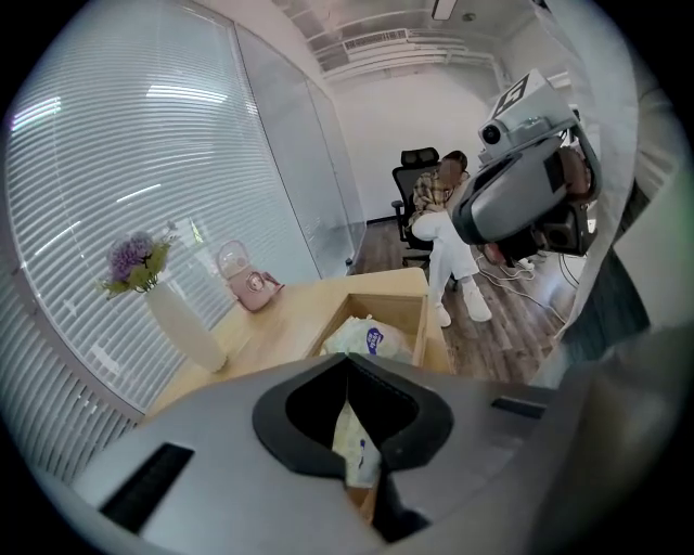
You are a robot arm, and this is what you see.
What's the distance from my viewpoint to the spot at pixel (403, 309) in meters?
Answer:
0.208 m.
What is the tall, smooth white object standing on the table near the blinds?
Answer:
A vase with flowers
need distance the surface at (268, 171) to the spot at pixel (403, 309)
Answer in meters.
Answer:
0.929 m.
What's nearer the camera in this picture, the surface at (338, 208) or the surface at (268, 171)?
Answer:
The surface at (268, 171).
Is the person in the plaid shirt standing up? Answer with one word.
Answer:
No
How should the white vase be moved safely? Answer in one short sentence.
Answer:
Grip it gently around its body and keep it upright so it doesn't tip or break.
